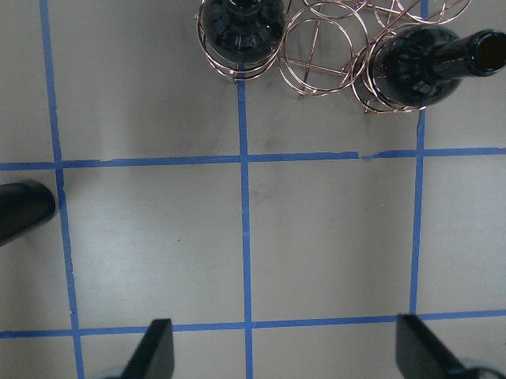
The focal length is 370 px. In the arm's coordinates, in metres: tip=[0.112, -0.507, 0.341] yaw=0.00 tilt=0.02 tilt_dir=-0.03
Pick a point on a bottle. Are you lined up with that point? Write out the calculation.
Bottle: at (421, 65)
Going straight down, the gripper lands at: (258, 209)
Error right in the picture ≈ 0.131 m
Error up in the picture ≈ 0.145 m
Picture right, in the arm's axes = (cos(yaw), sin(yaw)) = (cos(0.00), sin(0.00)) = (1.000, 0.000)
Picture up, in the arm's axes = (-sin(yaw), cos(yaw)) = (0.000, 1.000)
Move = error right × picture right + error up × picture up = 0.131 × (1.000, 0.000) + 0.145 × (0.000, 1.000) = (0.131, 0.145) m
Target = tip + move = (0.112, -0.507) + (0.131, 0.145) = (0.243, -0.362) m
Distance to move = √(0.131² + 0.145²) = 0.195 m
Lined up (within 0.02 m)? 0.195 ≥ 0.02, so no
